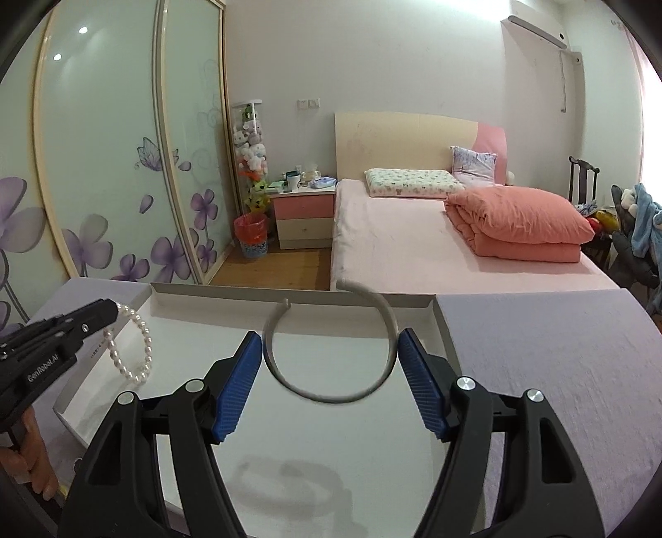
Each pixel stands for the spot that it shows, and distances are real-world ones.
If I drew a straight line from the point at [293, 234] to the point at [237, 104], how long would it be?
1159 mm

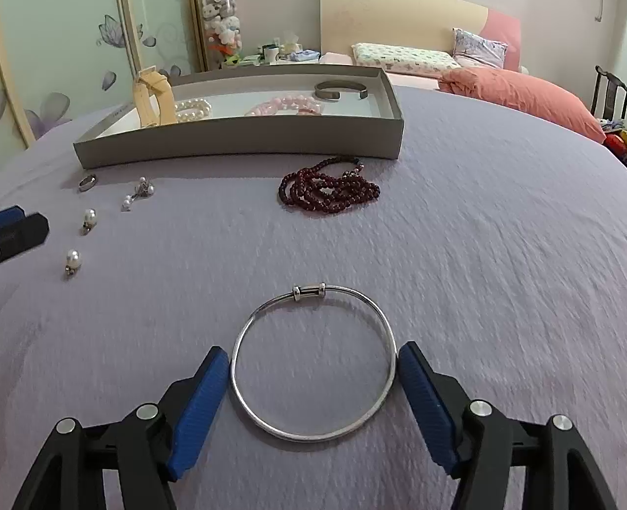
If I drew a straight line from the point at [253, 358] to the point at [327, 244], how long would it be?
74 mm

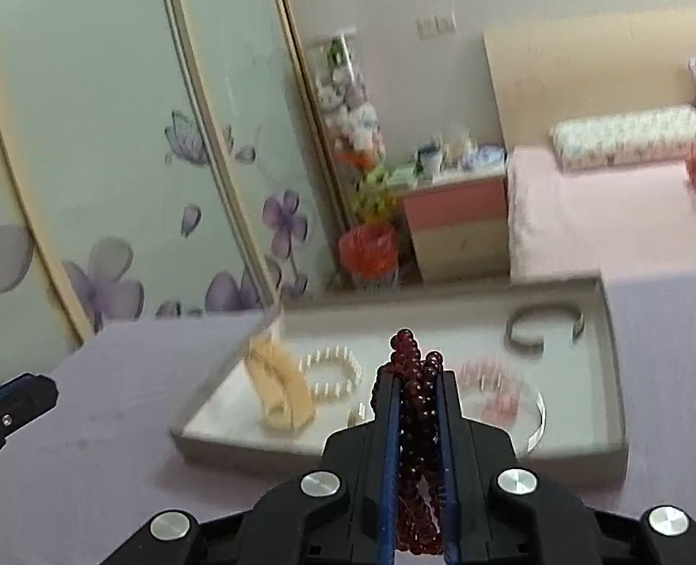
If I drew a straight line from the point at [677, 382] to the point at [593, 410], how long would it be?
68 mm

